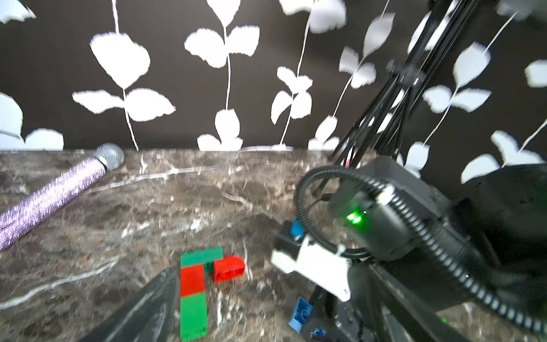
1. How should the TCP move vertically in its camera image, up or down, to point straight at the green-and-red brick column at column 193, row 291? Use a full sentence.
Judging by the wrist camera, the tool tip reaches alignment with the green-and-red brick column at column 193, row 291 by moving down.
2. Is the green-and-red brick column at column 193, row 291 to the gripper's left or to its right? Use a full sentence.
For alignment with the green-and-red brick column at column 193, row 291, the direction of travel is left.
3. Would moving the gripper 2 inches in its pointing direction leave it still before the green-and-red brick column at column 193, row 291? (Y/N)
Y.
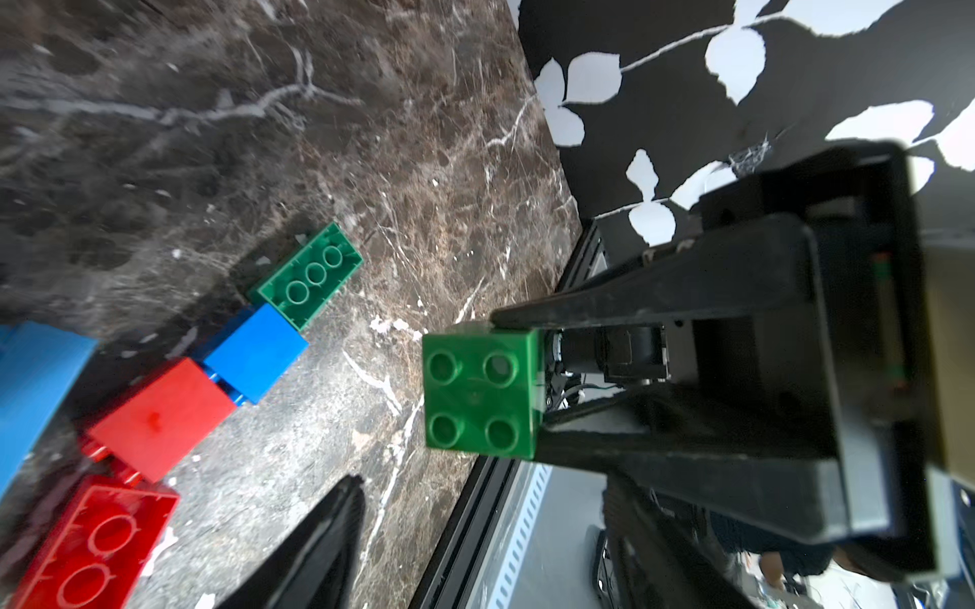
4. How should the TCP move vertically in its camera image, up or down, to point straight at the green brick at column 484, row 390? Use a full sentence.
Judging by the wrist camera, the tool tip reaches alignment with the green brick at column 484, row 390 by moving up.
